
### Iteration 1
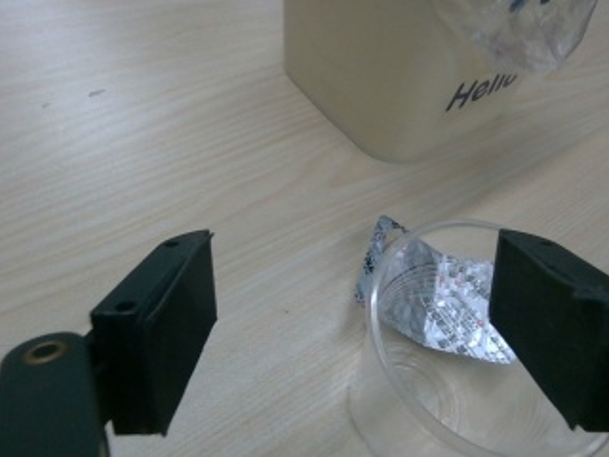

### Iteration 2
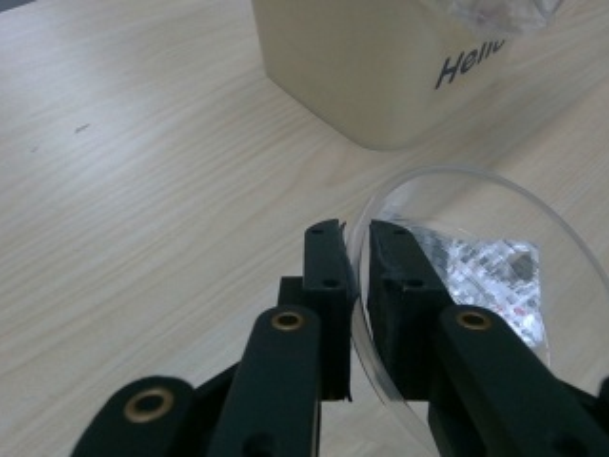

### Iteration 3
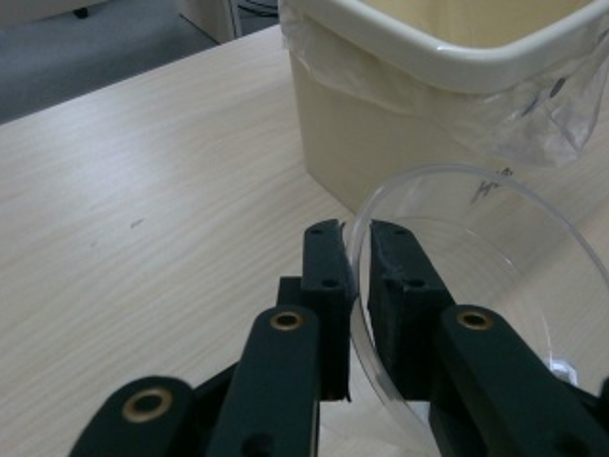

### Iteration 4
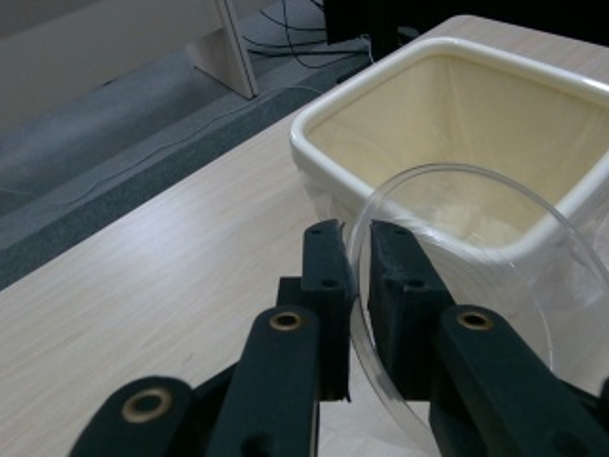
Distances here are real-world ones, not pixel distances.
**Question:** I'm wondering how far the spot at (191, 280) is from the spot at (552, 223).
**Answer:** Approx. 30.6 cm

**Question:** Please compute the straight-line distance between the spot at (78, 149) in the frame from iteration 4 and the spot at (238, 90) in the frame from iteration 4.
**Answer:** Approx. 74.4 cm

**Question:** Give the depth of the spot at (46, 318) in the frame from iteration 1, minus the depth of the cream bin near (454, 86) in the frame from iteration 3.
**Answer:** 2.7 cm

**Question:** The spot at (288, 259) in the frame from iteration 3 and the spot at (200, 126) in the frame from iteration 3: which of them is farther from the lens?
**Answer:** The spot at (200, 126) in the frame from iteration 3

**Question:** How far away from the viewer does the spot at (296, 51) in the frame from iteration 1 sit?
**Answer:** Approx. 29.8 cm

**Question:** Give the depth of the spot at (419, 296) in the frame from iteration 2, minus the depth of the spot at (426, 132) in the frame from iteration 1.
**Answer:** -18.5 cm

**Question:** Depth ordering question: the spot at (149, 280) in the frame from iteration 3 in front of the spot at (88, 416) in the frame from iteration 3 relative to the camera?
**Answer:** No

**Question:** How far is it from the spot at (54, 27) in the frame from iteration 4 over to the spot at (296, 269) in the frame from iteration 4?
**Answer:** Approx. 138.7 cm

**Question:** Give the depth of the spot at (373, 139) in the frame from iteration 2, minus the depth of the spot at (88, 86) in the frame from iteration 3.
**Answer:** -142.0 cm

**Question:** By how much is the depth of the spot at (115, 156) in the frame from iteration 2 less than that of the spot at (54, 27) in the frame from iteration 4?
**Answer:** 104.0 cm

